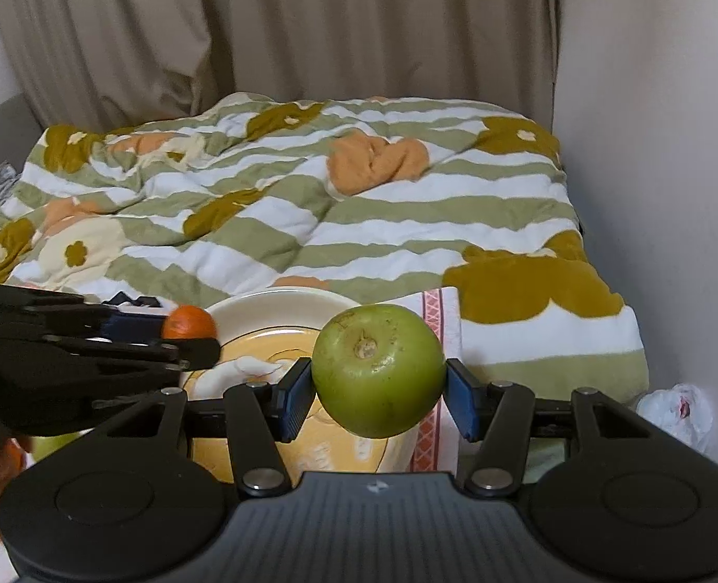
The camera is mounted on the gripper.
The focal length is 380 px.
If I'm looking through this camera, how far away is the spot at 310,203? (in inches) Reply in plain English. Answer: The spot at 310,203 appears at a camera distance of 28.3 in.
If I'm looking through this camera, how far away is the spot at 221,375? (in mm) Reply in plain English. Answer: The spot at 221,375 appears at a camera distance of 285 mm.
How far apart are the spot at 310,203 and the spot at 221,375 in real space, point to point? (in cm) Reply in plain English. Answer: The spot at 310,203 and the spot at 221,375 sit about 49.2 cm from each other.
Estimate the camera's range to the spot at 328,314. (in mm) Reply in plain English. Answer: From the viewpoint of this photo, the spot at 328,314 is 293 mm away.
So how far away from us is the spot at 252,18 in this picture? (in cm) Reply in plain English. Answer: The spot at 252,18 sits 102.1 cm from the camera.
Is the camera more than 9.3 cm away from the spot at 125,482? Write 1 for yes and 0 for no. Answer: 0
